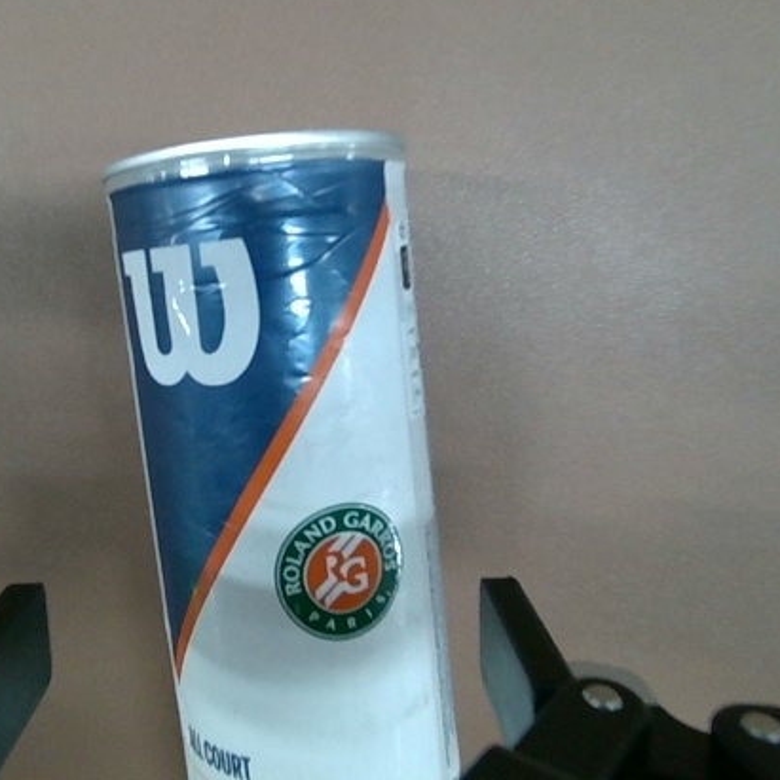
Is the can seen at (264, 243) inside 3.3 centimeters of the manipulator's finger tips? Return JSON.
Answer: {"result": false}
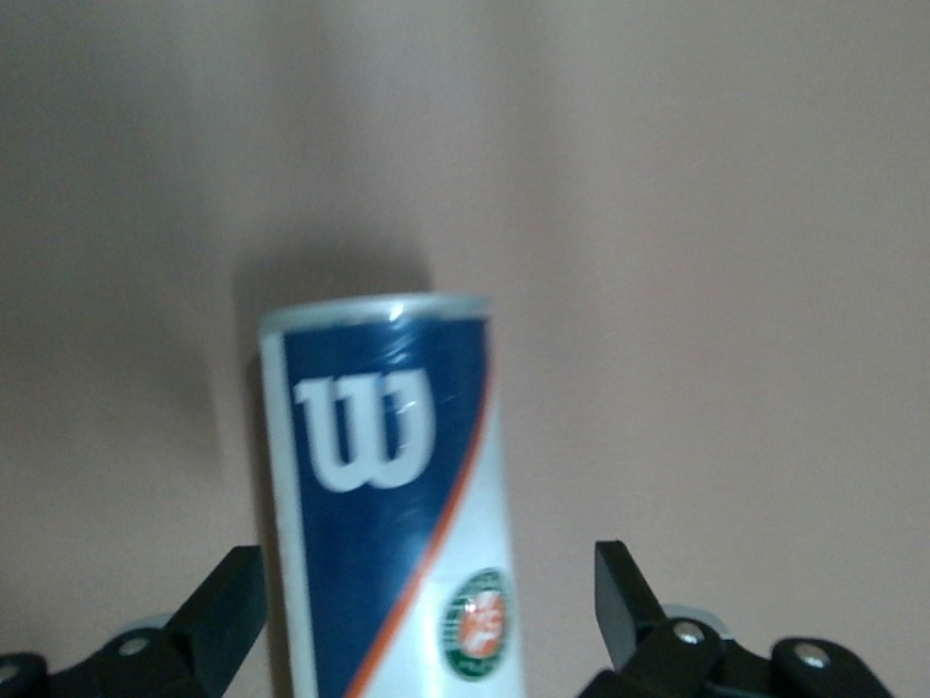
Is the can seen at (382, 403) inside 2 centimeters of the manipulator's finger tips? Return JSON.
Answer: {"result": false}
